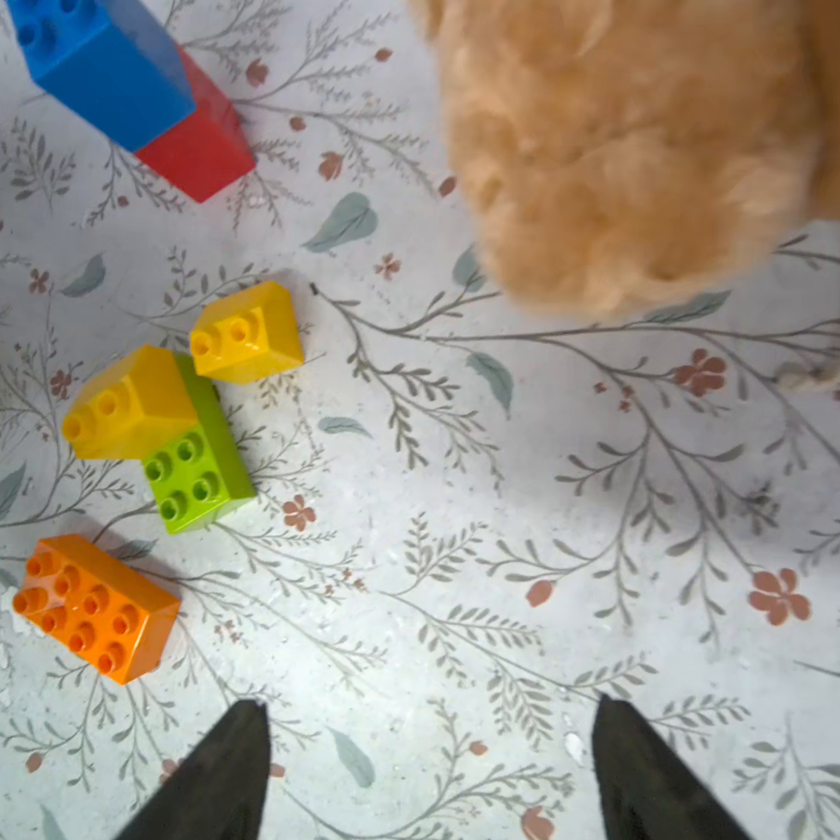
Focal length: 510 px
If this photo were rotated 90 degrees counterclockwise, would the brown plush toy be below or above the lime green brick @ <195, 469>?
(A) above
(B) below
A

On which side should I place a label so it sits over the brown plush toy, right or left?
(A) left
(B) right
B

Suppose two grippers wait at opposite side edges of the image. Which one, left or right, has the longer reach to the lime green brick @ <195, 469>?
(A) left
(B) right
B

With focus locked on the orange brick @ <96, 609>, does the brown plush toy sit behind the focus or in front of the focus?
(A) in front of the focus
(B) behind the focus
A

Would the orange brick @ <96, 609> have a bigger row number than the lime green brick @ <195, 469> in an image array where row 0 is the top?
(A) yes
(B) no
A

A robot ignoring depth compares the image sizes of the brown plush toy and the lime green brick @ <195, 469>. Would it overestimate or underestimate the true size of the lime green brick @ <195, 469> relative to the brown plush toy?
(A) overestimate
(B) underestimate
B

